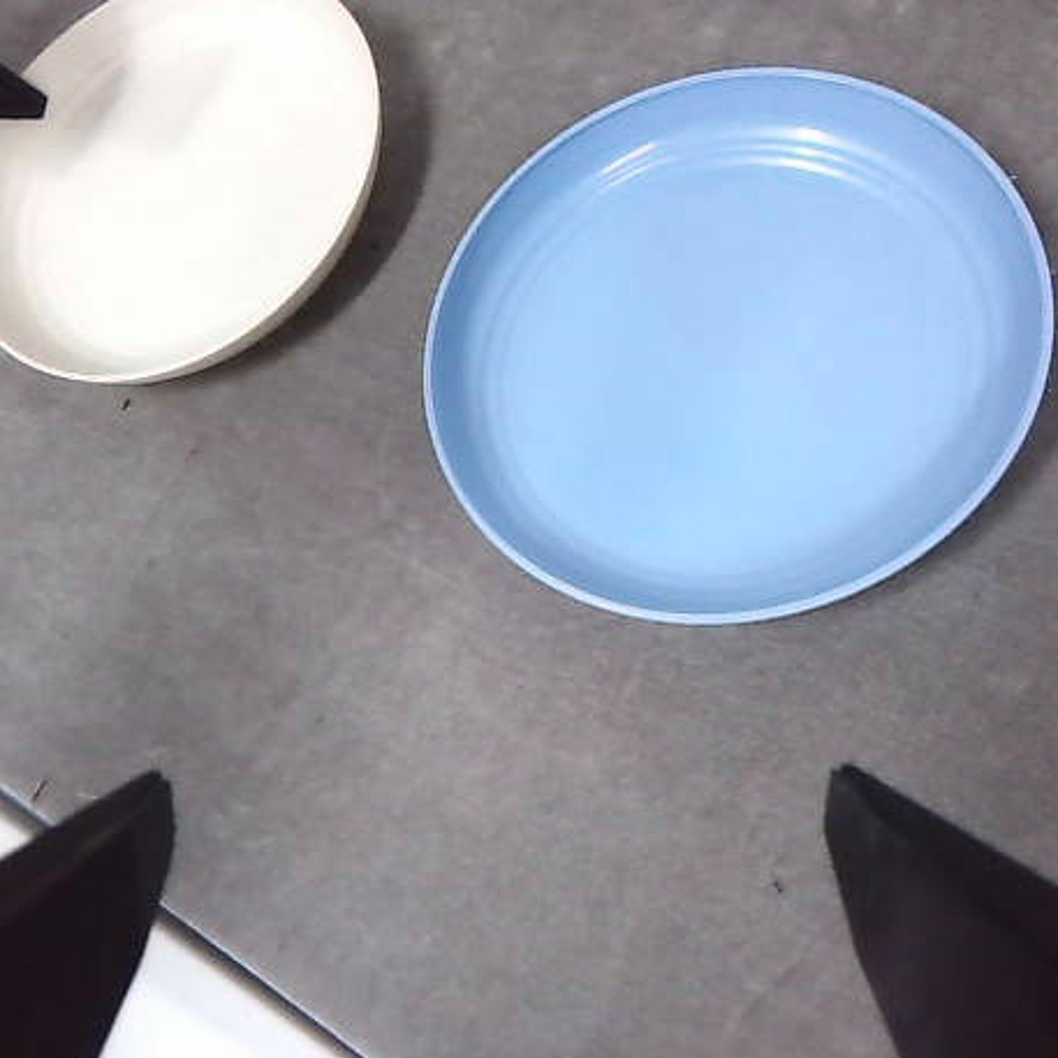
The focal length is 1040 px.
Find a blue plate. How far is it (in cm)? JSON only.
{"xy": [741, 336], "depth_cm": 35.9}
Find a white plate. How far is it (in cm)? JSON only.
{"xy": [149, 225], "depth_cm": 45.3}
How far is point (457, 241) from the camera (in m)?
0.41
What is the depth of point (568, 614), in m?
0.35
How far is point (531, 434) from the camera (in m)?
0.37
